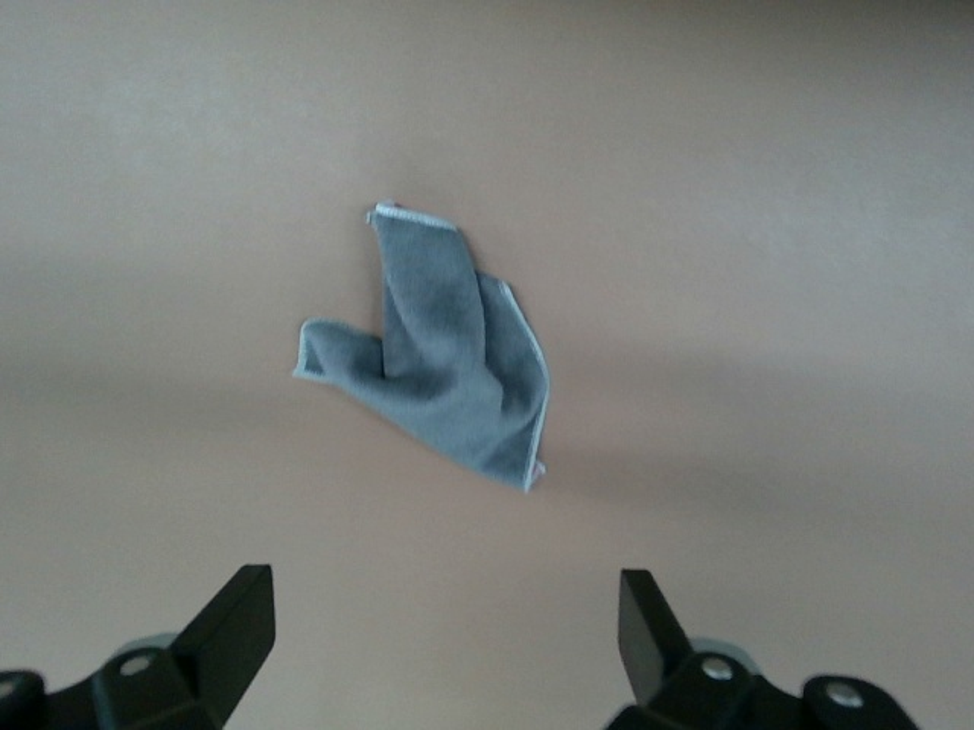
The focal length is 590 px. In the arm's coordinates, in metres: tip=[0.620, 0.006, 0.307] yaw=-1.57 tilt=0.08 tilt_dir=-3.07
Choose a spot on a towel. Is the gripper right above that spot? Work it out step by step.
Towel: at (442, 356)
Going straight down, the gripper lands at: (469, 380)
Error right in the image ≈ -0.020 m
Error up in the image ≈ 0.016 m
Image right, in the arm's axes = (cos(yaw), sin(yaw)) = (cos(-1.57), sin(-1.57)) = (0.001, -1.000)
Image up, in the arm's axes = (-sin(yaw), cos(yaw)) = (1.000, 0.001)
Move = error right · image right + error up · image up = -0.020 · (0.001, -1.000) + 0.016 · (1.000, 0.001) = (0.016, 0.020) m
Target = tip + move = (0.620, 0.006) + (0.016, 0.020) = (0.636, 0.026) m
Length of the move = √(0.016² + 0.020²) = 0.026 m
Lined up (within 0.02 m)? 0.026 ≥ 0.02, so no
